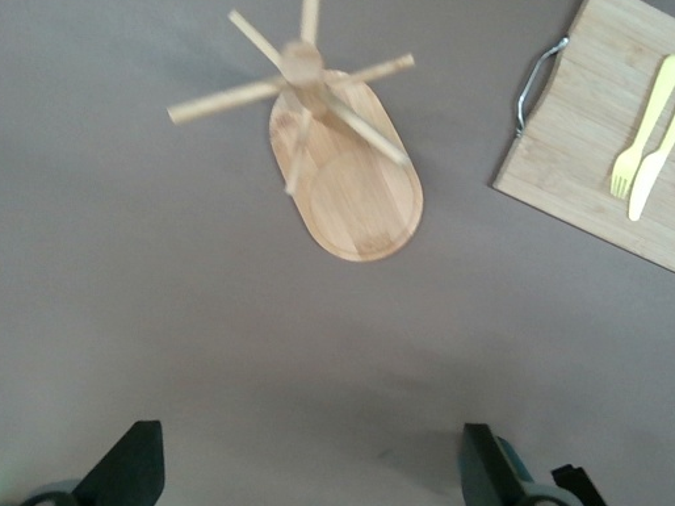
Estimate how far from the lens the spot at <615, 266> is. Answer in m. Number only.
0.606

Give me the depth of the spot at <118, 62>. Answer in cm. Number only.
55.9

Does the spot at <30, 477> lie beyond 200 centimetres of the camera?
no

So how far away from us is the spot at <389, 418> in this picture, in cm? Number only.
64.2

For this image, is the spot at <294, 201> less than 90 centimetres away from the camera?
yes

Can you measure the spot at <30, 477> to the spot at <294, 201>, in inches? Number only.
19.6

